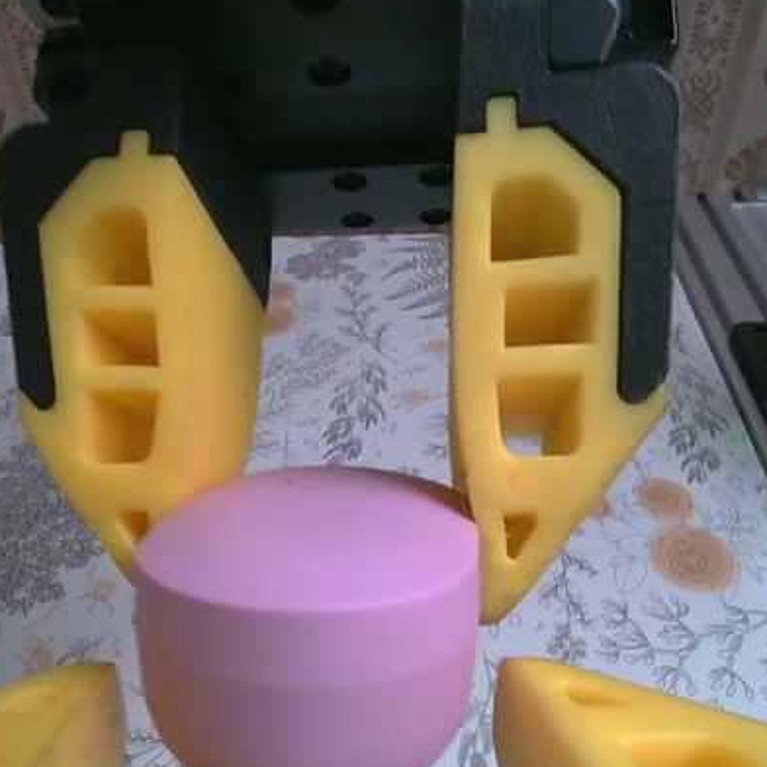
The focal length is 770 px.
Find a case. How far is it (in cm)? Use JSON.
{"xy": [308, 631], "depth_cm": 7.0}
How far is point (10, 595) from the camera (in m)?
0.404
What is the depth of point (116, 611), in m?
0.390
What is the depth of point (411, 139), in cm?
13.2
